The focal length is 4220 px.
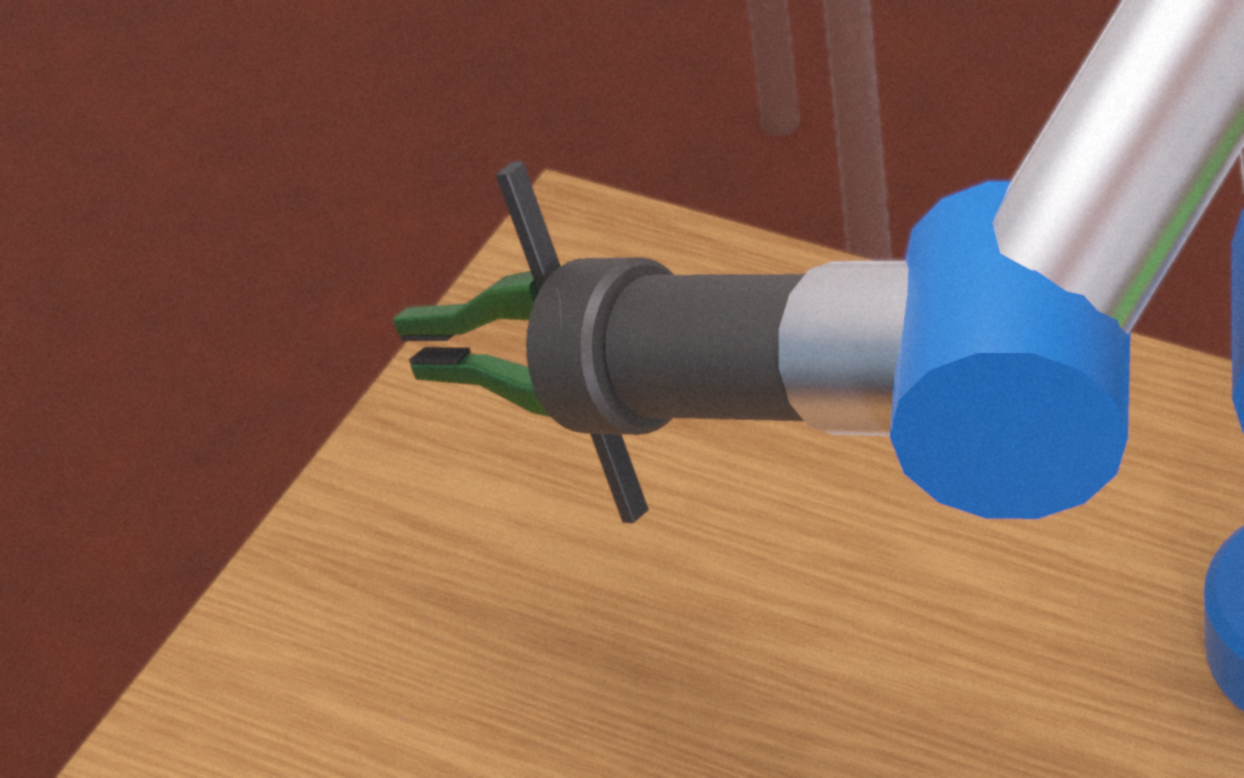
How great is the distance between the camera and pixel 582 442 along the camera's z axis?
63.96 inches

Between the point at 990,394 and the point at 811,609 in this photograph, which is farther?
the point at 811,609

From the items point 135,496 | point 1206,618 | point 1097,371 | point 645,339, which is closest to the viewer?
point 1097,371

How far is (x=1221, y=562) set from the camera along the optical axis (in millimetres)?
1495

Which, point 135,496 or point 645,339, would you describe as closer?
point 645,339

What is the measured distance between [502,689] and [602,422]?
0.197m

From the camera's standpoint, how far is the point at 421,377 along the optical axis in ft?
4.742

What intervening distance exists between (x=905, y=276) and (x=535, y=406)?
177 mm

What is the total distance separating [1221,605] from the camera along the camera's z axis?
4.855 ft

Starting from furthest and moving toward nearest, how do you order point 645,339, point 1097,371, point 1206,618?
point 1206,618, point 645,339, point 1097,371

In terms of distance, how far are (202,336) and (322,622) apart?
1.499 meters

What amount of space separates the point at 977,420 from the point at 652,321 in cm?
14.0

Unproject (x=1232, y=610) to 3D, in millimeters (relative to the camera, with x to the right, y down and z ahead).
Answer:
(214, 77, 1477)

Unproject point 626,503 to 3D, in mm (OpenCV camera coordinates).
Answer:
(1, 38, 1414)

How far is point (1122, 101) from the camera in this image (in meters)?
1.252

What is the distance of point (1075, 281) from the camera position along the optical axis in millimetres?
1250

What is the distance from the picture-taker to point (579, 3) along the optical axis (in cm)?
328.7

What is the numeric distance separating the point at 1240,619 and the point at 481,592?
28.6cm

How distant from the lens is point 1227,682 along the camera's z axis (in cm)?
148.4

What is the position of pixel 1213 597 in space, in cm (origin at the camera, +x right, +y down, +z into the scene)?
(20.8, 7.3, 148.4)

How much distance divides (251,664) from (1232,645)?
1.184 ft

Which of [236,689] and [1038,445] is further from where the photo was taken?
[236,689]

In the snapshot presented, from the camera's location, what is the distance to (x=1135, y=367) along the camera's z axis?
1.622m
